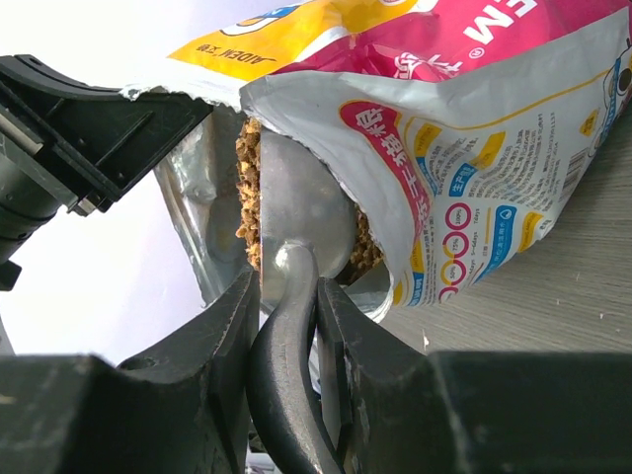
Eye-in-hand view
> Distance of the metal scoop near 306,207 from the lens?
16.7 centimetres
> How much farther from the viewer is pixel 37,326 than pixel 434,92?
51.6 centimetres
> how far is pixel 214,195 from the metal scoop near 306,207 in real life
13.1 centimetres
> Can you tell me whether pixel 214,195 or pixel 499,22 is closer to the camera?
Pixel 499,22
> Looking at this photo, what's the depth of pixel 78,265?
71.6 centimetres
